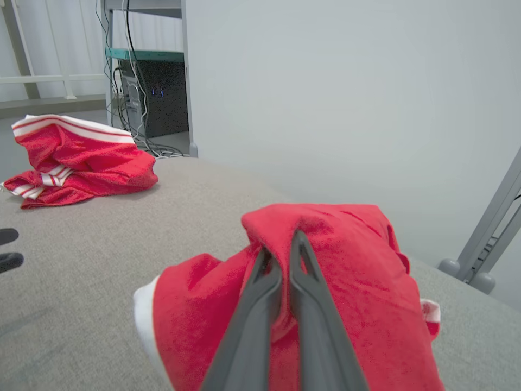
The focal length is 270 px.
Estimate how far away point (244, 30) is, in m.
0.73
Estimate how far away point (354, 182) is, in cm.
68.1
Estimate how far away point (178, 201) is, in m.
0.41
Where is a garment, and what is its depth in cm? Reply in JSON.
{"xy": [90, 164], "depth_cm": 39.0}
